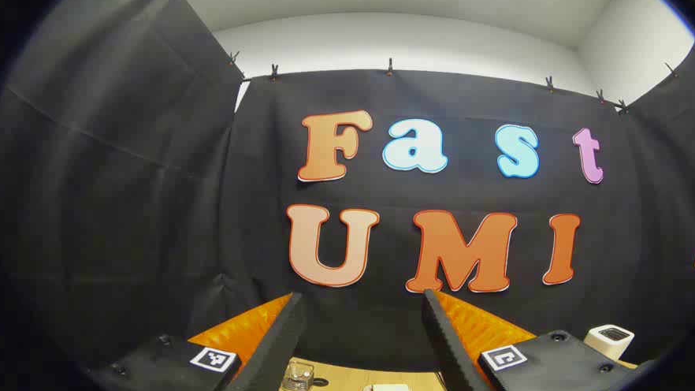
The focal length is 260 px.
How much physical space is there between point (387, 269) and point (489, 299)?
0.352m

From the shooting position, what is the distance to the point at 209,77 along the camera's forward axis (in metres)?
0.794

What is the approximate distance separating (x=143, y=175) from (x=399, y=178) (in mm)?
768

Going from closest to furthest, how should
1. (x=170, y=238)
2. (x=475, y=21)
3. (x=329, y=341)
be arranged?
(x=170, y=238) → (x=329, y=341) → (x=475, y=21)

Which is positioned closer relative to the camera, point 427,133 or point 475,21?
point 427,133

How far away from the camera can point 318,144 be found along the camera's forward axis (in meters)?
0.881

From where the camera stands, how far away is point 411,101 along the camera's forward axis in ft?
2.798

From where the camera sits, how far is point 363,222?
2.524 ft

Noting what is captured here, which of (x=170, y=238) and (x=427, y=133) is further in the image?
(x=427, y=133)

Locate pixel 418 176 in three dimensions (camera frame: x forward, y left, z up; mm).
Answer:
(772, -223, 68)

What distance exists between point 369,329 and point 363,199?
48.6 centimetres

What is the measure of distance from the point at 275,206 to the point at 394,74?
2.468 feet

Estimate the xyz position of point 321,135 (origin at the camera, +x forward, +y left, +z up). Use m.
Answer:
(0.887, 0.094, 0.244)

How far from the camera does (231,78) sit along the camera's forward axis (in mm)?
961

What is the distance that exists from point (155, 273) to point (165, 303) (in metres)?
0.102

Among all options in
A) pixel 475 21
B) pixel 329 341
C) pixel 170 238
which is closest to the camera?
pixel 170 238

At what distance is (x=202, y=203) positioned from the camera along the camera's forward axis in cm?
72.8

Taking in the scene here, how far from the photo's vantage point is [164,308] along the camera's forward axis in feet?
1.607

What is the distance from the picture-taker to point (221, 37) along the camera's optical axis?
2272 mm

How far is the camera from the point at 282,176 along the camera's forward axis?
0.884 m

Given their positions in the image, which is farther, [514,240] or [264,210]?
[264,210]

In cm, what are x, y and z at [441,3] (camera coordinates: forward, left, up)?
(167.0, -92.8, 216.2)

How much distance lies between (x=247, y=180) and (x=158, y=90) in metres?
0.498
